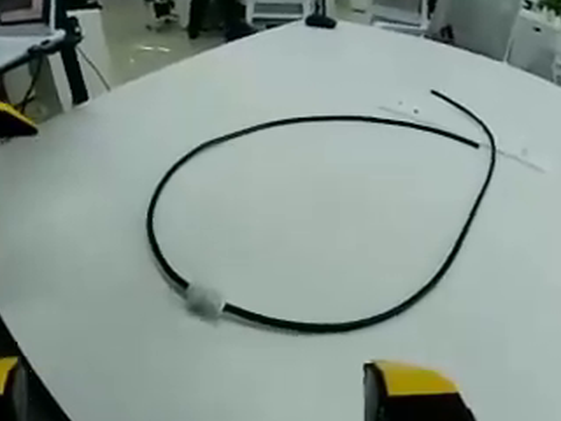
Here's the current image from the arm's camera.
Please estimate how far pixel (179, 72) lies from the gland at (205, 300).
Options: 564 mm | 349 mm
564 mm

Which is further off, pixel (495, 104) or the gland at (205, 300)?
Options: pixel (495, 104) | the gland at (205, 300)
pixel (495, 104)

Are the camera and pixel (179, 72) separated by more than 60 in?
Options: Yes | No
No

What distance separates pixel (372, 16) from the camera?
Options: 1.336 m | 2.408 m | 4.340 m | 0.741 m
2.408 m

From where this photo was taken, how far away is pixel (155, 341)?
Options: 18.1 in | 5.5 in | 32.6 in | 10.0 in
10.0 in

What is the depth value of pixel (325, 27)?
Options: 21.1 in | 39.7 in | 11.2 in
39.7 in

